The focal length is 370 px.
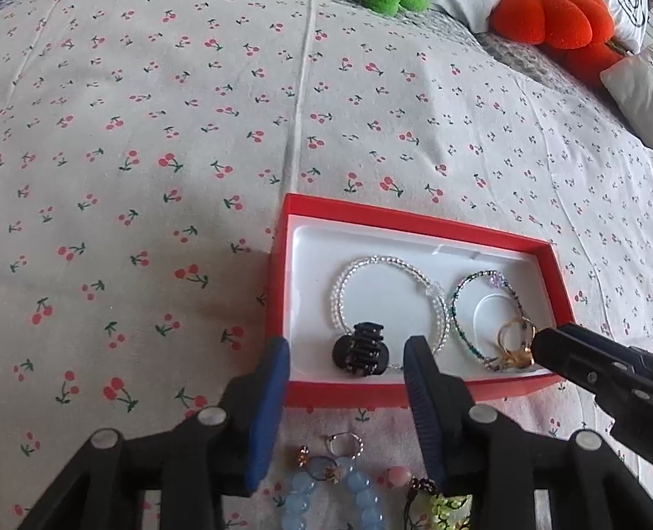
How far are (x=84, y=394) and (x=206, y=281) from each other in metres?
0.090

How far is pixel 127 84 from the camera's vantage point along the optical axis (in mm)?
249

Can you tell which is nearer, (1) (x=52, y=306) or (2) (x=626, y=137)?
(1) (x=52, y=306)

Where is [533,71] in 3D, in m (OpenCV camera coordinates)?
(0.376, -0.355, 0.526)

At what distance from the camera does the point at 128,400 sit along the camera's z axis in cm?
14.6

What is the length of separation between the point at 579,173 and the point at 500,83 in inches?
6.02

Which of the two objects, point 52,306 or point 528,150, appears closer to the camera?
point 52,306

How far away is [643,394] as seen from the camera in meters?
0.084

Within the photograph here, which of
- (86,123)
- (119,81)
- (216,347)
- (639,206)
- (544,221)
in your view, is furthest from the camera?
(639,206)

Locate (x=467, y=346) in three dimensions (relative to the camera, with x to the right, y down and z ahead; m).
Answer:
(0.074, 0.044, 0.181)

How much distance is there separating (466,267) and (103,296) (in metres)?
0.205

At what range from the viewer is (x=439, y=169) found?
0.952 ft

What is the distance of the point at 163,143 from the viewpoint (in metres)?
0.227

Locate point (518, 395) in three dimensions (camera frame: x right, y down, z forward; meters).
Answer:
(0.124, 0.086, 0.204)

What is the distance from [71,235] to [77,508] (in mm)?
180

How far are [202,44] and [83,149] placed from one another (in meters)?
0.148

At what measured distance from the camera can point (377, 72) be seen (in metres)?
0.316

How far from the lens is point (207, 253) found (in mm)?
200

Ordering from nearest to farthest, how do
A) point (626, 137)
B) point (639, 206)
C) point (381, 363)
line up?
point (381, 363)
point (639, 206)
point (626, 137)

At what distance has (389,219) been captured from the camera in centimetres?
18.9

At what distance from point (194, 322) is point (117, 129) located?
0.160 meters

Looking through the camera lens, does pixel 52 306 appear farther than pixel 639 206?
No

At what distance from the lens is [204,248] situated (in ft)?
0.657
